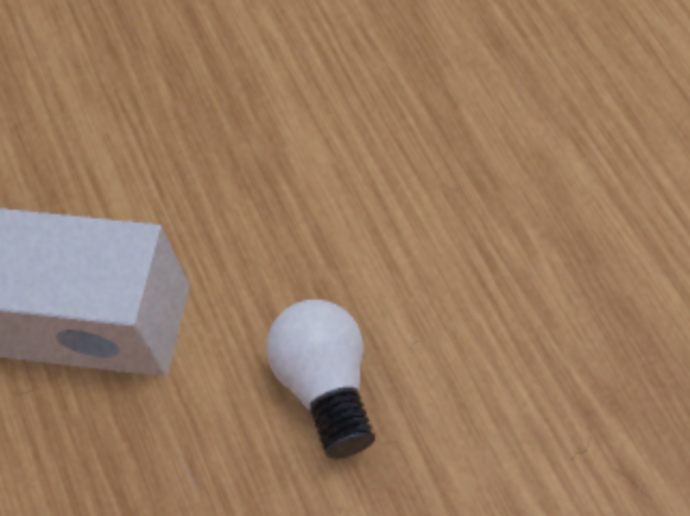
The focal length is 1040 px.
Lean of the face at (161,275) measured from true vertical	0°
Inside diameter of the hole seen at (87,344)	1.7 centimeters
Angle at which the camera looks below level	60°
